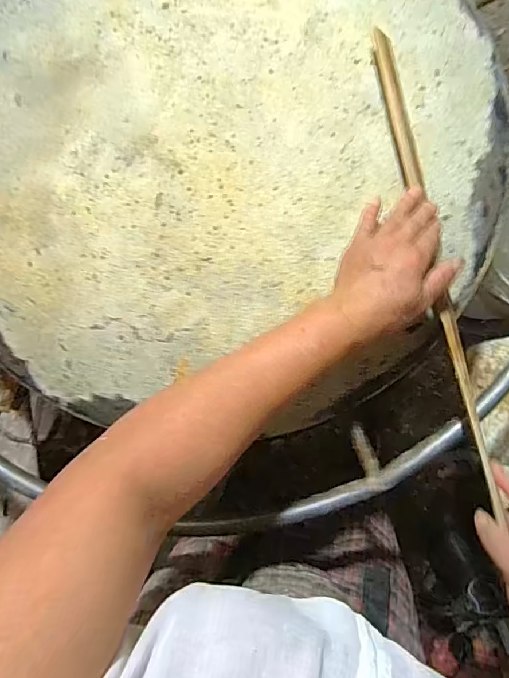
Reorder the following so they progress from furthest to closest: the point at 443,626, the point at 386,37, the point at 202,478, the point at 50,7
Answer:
the point at 443,626 > the point at 50,7 > the point at 386,37 > the point at 202,478

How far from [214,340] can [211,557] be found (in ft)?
0.998

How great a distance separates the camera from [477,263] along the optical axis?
0.439 metres

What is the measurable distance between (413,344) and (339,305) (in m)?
0.128

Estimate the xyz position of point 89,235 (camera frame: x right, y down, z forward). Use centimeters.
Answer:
(-17.1, -11.4, 48.1)

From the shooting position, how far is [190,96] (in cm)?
47.4

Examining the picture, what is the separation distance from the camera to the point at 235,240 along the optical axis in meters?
0.464

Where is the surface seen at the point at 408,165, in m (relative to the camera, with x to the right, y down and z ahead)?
(0.158, -0.180, 0.428)

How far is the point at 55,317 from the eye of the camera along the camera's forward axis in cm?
48.1

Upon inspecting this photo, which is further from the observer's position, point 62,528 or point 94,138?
point 94,138

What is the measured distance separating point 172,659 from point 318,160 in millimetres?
424

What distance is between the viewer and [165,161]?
0.473 metres

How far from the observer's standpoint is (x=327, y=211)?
0.454 metres

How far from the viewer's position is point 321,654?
26.8 cm

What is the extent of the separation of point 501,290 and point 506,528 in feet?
1.195

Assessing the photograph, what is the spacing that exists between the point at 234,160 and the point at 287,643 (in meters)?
0.413

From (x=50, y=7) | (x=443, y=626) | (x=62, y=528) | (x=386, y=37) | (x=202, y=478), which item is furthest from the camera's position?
(x=443, y=626)

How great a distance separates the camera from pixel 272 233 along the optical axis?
1.508ft

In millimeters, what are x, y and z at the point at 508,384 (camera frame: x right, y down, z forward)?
(264, 44, 443)

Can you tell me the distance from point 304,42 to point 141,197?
0.815 ft

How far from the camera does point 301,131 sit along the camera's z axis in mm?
459

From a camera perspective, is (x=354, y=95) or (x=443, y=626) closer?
(x=354, y=95)

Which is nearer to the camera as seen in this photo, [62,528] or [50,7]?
[62,528]
